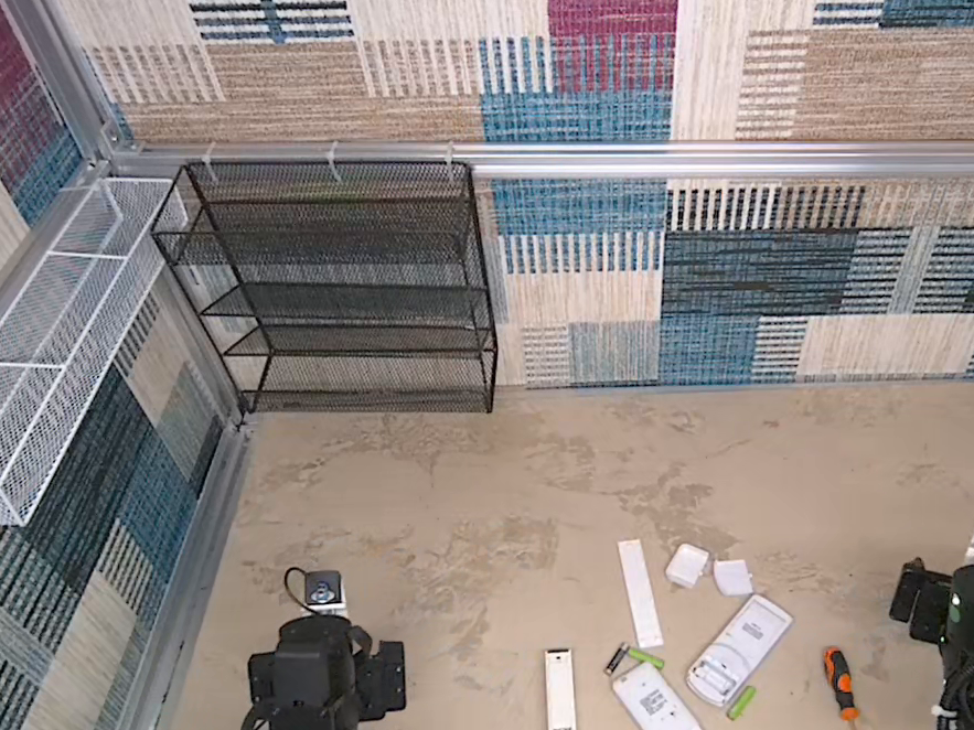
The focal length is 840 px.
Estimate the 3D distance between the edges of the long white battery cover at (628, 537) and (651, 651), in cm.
15.4
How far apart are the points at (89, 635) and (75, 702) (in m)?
0.076
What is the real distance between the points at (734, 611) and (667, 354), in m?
0.425
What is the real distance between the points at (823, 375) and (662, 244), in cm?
35.2
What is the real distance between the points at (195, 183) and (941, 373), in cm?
105.3
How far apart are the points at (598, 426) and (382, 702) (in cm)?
54.2
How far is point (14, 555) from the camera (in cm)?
80.5
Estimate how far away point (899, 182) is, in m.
1.044
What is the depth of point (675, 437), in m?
1.184
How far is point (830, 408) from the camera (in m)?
1.237
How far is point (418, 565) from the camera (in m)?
1.048
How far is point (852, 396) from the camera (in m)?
1.240
